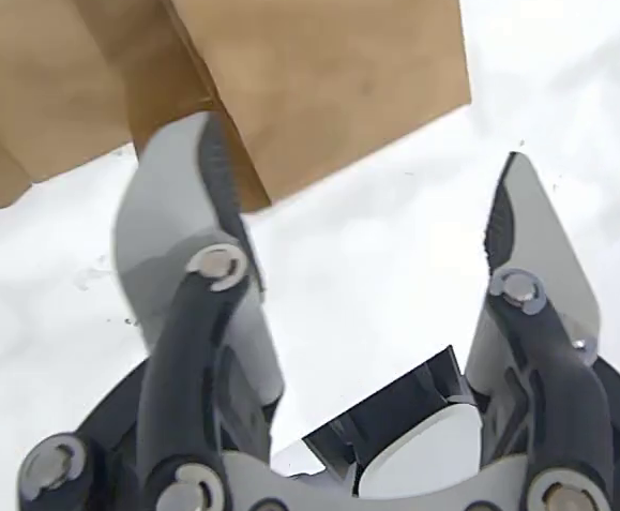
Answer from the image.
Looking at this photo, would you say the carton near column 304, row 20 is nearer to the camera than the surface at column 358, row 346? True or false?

True

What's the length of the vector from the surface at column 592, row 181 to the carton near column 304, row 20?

approx 30.2 cm

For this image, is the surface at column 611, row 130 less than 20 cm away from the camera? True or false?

False

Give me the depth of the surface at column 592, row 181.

I'd say 34.8 cm.

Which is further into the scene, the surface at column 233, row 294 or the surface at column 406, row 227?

The surface at column 406, row 227 is the more distant one.

